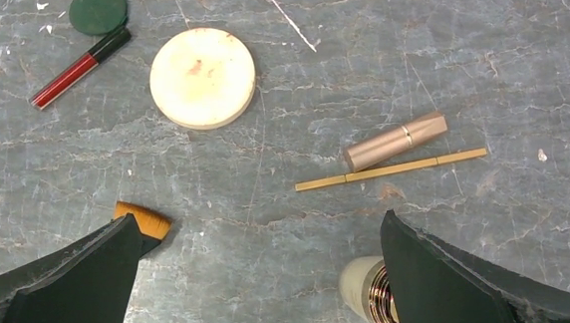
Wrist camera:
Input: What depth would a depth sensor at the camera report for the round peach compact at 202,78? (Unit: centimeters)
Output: 35.6
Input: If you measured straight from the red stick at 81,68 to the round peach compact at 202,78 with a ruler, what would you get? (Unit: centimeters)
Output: 10.8
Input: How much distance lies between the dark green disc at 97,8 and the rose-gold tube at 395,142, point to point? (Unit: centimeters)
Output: 28.3
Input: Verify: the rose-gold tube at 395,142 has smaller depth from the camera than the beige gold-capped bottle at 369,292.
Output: no
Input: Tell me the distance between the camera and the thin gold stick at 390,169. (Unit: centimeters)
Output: 34.5
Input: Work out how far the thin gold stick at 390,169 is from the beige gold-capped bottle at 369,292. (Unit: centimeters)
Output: 15.8
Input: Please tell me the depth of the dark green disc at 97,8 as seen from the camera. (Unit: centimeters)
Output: 37.9
